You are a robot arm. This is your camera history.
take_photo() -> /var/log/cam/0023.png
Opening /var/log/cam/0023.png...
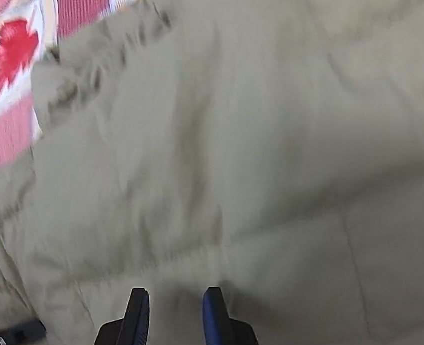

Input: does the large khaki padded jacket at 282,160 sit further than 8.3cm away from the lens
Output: Yes
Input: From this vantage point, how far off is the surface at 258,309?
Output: Around 13.4cm.
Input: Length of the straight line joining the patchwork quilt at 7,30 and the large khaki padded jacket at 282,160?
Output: They're about 44.8cm apart.
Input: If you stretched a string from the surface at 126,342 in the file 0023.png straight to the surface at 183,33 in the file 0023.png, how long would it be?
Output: Straight line: 15.8cm.
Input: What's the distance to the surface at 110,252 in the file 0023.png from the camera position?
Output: 17.7cm, roughly.
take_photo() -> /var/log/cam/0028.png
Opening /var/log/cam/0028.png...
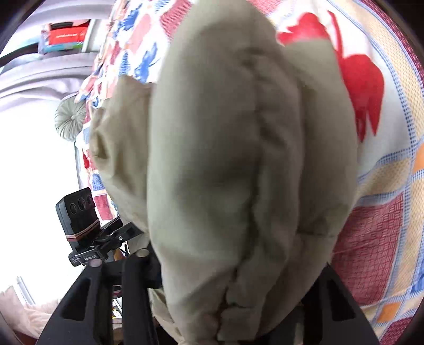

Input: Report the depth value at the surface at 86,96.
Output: Close to 71.6cm.
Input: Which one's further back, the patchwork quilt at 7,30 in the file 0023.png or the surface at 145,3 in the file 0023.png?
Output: The patchwork quilt at 7,30 in the file 0023.png is the farther one.
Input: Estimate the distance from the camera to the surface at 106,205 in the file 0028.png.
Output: Close to 73.9cm.
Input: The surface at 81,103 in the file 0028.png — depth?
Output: Looks like 79.6cm.
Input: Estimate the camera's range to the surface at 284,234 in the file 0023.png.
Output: 13.4cm from the camera.
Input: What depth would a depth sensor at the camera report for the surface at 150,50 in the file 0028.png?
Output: 26.3cm or so.
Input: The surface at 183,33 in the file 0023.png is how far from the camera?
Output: Its depth is about 16.6cm.
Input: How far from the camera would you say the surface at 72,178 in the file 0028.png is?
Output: 89.6cm.
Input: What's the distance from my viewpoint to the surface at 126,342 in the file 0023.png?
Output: Estimated at 8.0cm.
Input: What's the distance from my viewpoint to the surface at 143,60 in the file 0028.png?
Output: It's roughly 29.2cm from the lens.
